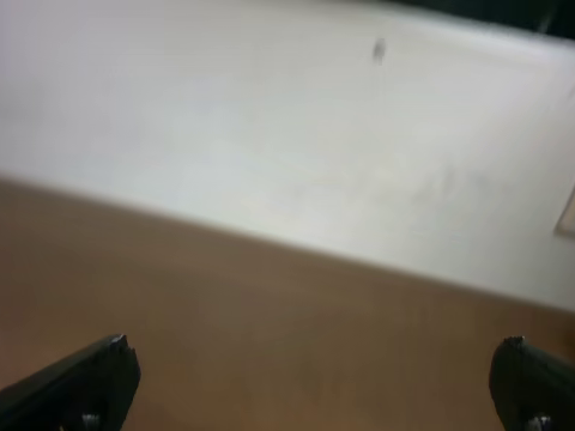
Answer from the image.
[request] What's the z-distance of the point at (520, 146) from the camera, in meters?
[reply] 0.554
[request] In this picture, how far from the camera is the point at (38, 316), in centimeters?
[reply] 44.1
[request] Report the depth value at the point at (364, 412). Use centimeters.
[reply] 38.3
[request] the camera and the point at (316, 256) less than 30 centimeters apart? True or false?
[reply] false
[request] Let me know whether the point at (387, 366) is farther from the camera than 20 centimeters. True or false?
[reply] true
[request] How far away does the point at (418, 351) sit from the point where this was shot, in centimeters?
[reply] 47.7
